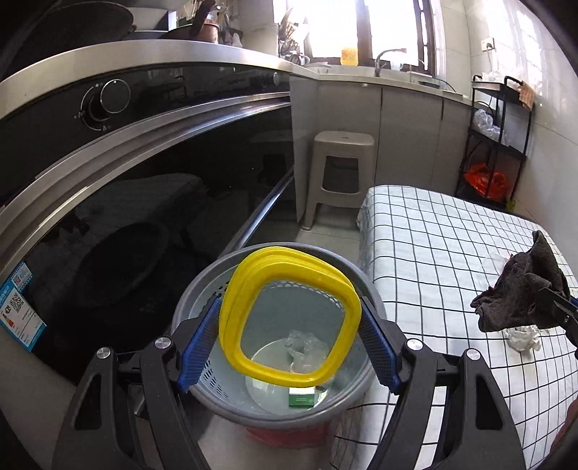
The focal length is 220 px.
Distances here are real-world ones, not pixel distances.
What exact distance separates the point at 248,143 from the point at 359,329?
1.572 ft

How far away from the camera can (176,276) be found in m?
0.342

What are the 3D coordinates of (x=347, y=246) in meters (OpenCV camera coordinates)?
(0.278, 0.021, 1.038)

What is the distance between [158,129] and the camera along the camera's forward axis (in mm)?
236

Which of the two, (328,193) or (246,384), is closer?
(246,384)

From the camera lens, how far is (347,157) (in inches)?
35.22

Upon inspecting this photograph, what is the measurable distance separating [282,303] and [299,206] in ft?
2.178

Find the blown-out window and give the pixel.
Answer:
[393, 25]

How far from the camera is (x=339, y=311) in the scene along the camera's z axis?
0.347 m

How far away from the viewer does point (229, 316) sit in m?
0.090

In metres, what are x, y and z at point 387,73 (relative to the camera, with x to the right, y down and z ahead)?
(0.714, -1.219, 1.141)

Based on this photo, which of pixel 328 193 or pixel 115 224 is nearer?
pixel 115 224

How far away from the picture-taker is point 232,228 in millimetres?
488

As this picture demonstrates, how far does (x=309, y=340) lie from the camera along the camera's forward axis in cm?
42.0

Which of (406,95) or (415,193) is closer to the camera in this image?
(415,193)

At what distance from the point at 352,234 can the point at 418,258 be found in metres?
0.776

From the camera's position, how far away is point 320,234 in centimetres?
111.1

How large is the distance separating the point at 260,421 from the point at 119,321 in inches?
9.26
